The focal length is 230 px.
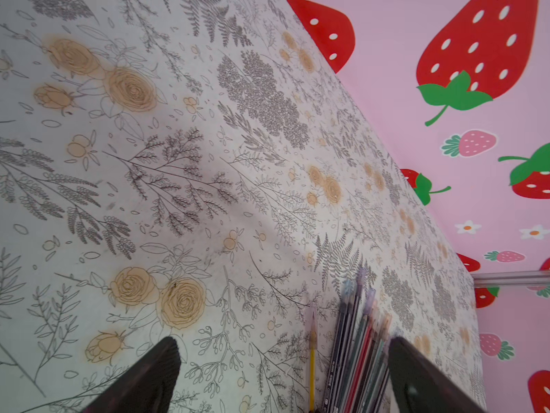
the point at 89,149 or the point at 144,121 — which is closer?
the point at 89,149

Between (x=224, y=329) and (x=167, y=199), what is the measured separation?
4.77 inches

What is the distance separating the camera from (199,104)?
10.02 inches

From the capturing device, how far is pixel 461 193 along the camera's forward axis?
1.931 feet

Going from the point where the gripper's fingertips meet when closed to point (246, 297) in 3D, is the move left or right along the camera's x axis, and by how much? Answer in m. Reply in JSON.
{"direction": "left", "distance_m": 0.033}

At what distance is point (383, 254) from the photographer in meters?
0.409

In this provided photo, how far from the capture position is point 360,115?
49.0cm

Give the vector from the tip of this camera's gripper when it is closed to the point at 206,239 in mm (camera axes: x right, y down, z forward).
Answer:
(-69, -24, 128)

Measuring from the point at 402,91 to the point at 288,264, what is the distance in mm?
440

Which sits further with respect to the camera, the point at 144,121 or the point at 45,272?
the point at 144,121

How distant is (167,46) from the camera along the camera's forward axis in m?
0.249

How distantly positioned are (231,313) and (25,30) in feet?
0.853

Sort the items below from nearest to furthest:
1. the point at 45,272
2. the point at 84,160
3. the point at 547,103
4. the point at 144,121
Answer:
the point at 45,272, the point at 84,160, the point at 144,121, the point at 547,103

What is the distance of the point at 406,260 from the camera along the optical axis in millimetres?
458

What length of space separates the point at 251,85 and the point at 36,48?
19.5 cm

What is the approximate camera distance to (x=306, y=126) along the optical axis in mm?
359

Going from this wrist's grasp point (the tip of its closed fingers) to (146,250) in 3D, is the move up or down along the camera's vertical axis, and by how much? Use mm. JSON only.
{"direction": "up", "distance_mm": 20}

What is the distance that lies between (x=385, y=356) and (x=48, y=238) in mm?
412

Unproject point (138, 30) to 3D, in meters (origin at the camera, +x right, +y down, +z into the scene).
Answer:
(-0.131, -0.158, 0.235)

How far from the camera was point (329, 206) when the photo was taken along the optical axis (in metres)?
0.346

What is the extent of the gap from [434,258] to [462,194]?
0.184 metres

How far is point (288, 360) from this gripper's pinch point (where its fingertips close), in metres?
0.178

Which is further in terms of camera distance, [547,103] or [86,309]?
[547,103]

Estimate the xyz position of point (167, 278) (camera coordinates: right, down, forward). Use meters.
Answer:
(-0.088, 0.056, 0.194)

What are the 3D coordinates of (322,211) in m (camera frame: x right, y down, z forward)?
(0.069, 0.008, 0.334)

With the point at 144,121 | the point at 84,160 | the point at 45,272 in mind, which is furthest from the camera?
the point at 144,121

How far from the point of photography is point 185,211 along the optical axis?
0.217 meters
